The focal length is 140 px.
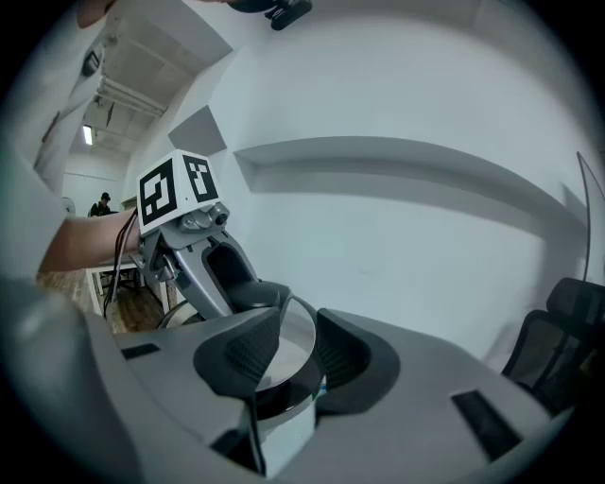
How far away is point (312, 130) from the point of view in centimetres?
40.5

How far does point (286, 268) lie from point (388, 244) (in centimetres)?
42.6

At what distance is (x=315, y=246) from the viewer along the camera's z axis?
575 millimetres

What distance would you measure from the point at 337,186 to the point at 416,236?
1.179 ft

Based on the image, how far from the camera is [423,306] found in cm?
42.4

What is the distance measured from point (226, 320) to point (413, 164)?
68.0 centimetres

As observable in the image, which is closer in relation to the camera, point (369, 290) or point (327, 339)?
point (327, 339)

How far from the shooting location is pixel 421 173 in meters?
0.427

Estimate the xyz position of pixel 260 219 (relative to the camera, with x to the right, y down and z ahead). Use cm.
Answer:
(-20.4, -9.3, 66.7)

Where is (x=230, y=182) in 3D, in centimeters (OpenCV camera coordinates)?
(-31.4, -24.3, 55.5)

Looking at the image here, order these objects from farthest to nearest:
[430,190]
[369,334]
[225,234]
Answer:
[430,190] > [225,234] > [369,334]

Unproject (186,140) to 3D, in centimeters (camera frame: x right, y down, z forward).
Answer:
(-57.1, -48.6, 50.0)

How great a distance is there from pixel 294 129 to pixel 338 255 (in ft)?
1.609

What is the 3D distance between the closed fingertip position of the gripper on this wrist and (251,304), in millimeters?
53

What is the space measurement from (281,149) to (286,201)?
218mm

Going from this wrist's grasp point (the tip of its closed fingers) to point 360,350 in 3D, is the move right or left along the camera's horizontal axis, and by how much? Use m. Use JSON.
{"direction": "right", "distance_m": 0.036}

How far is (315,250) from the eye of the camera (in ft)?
1.886

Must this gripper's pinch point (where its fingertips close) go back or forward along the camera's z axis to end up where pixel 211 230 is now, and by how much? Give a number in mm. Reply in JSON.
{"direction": "forward", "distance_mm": 54}

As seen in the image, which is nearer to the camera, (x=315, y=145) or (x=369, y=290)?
(x=315, y=145)

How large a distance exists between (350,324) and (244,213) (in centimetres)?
69.1

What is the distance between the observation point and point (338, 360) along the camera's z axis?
0.245 ft

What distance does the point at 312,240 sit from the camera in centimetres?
57.9

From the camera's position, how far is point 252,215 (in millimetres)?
682

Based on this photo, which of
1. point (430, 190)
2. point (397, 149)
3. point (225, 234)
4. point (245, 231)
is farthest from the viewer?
point (245, 231)

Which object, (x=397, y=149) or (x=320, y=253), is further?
(x=320, y=253)

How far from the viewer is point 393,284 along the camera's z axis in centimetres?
47.0

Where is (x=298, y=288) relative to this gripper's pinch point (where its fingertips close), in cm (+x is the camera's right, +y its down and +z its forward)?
(-1.3, 16.3, 49.1)
